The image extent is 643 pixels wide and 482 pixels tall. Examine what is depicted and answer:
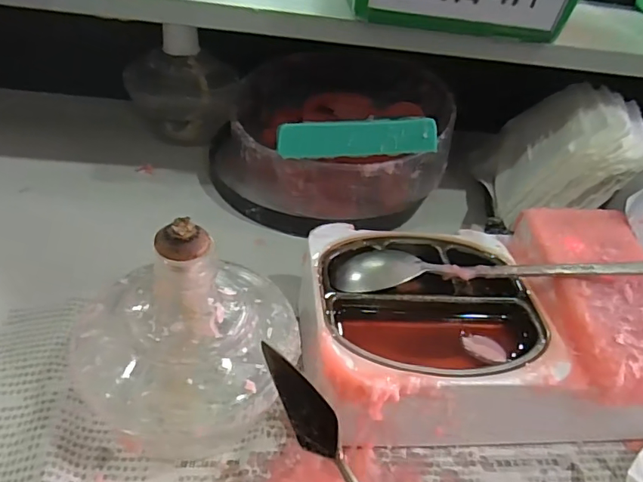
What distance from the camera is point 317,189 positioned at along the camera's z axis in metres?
0.36

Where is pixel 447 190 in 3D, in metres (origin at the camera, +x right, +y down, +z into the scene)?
(0.112, -0.045, 0.440)

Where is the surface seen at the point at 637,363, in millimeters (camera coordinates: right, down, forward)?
(141, 54, 222)

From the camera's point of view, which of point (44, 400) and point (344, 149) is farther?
point (344, 149)

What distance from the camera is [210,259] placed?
191 millimetres

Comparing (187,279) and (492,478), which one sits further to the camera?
(492,478)

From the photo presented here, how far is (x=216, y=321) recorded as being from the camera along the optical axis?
0.20 m

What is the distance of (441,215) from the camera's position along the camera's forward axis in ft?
1.35

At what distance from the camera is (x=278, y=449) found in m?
0.23

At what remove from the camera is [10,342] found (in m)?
0.25

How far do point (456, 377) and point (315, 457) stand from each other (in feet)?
0.25

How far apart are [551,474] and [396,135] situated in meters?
0.22

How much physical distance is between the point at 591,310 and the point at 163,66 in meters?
0.36

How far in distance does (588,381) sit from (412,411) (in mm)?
81

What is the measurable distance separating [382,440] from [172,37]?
0.35m

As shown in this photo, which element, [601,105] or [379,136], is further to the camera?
[601,105]

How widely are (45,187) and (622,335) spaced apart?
1.259 ft

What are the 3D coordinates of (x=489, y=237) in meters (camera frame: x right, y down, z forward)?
(0.101, -0.002, 0.298)

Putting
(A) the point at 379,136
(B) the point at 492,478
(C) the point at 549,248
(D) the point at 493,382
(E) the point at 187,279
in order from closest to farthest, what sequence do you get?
(E) the point at 187,279, (D) the point at 493,382, (B) the point at 492,478, (C) the point at 549,248, (A) the point at 379,136

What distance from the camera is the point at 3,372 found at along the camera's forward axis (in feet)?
0.78

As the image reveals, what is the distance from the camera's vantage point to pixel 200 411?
0.18 meters

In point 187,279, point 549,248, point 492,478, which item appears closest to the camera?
point 187,279

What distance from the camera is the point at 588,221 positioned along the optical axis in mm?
293
